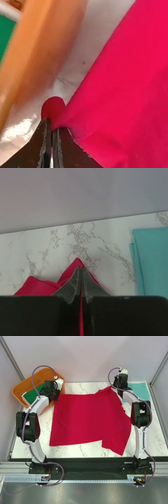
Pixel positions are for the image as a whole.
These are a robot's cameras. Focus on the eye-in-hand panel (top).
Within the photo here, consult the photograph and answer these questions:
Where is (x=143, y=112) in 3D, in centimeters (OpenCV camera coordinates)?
(4.8, 2.3, 22.8)

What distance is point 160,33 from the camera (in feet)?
0.714

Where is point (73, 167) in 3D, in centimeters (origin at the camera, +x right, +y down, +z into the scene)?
(-0.3, 2.6, 8.4)

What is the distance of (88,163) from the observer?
8.8 centimetres

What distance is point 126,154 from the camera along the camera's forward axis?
223mm

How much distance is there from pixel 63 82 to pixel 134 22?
93 mm

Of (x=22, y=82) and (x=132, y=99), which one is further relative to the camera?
(x=132, y=99)

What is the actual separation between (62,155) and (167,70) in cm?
15.7

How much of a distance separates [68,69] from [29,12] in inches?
6.67

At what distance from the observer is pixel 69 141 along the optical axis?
0.359 ft

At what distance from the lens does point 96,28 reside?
0.260 metres

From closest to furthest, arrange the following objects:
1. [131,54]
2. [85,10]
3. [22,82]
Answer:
[22,82]
[131,54]
[85,10]

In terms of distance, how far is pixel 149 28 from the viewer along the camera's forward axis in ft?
0.699

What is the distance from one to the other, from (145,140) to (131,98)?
3.7 cm

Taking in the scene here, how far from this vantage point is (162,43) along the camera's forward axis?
22.1 centimetres

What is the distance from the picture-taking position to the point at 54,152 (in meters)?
0.100

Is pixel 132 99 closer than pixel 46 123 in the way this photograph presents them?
No
